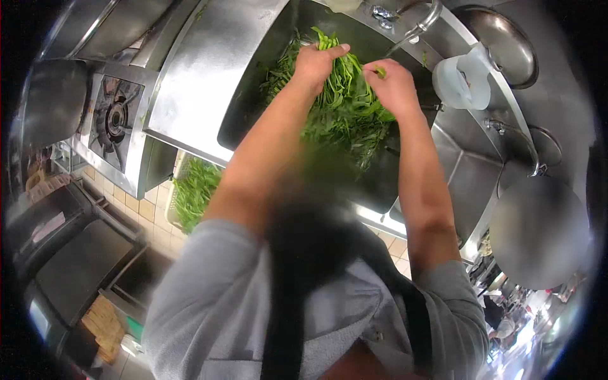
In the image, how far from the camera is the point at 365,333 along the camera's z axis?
0.478 feet

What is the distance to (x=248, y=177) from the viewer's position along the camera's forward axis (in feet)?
0.873

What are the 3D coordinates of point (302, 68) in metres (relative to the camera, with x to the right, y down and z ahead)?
(-0.003, -0.209, 0.287)

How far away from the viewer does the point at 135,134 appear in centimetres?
39.2

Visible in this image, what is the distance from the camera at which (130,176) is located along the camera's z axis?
1.417 feet

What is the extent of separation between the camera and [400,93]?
27.7 cm

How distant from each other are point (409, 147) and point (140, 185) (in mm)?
750

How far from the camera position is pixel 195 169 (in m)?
0.611

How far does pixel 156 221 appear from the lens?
4.342 feet

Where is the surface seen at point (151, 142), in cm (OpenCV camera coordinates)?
(-47.1, -14.9, 45.1)

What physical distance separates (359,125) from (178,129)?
2.002 feet

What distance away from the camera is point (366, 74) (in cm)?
31.3

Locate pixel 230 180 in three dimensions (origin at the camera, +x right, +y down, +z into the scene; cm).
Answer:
(-10.7, -1.5, 27.0)

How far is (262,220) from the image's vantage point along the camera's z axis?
26.3 centimetres
